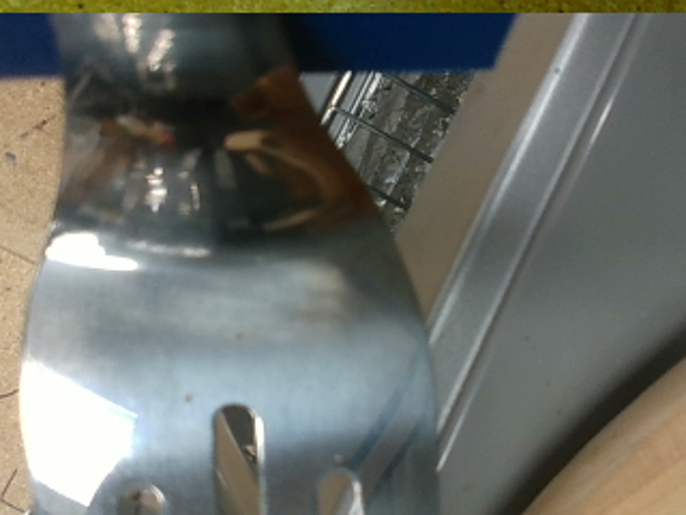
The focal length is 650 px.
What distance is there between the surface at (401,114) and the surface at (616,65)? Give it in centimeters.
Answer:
Approximately 17.3cm
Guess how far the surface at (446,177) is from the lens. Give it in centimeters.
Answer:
Approximately 11.6cm
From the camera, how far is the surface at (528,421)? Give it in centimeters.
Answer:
Approximately 10.3cm
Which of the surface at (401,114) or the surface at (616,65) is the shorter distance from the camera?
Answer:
The surface at (616,65)
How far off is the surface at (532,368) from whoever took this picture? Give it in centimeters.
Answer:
Approximately 10.3cm
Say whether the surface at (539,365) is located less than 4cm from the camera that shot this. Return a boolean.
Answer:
False
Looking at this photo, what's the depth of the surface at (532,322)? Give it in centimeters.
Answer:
Approximately 10.3cm
